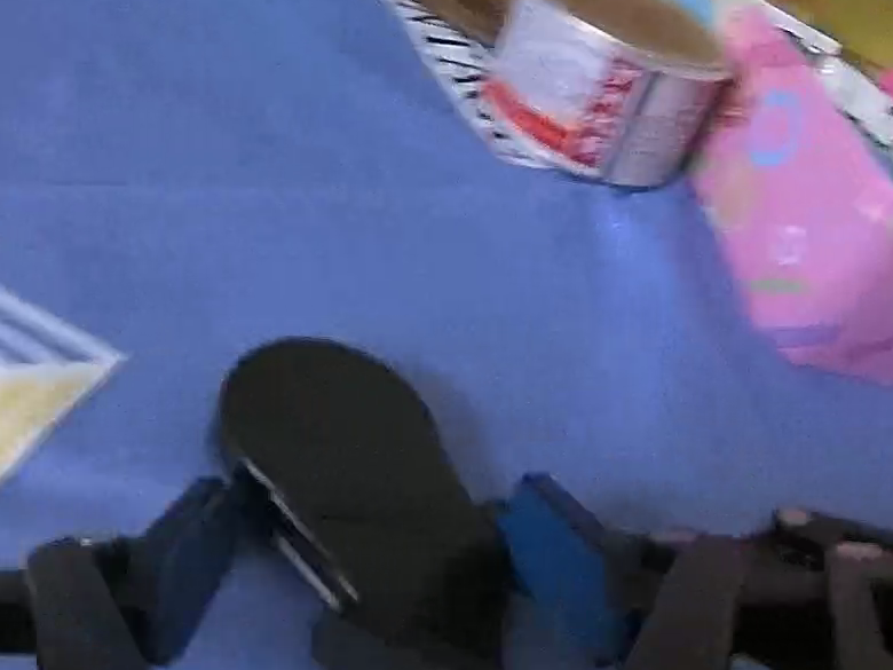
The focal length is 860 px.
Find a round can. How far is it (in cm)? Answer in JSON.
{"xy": [605, 77], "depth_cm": 26.9}
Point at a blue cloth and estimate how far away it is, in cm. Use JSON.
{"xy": [210, 154], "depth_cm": 24.5}
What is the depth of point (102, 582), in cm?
8.9
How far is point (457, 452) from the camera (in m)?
0.195
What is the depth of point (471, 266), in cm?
24.2
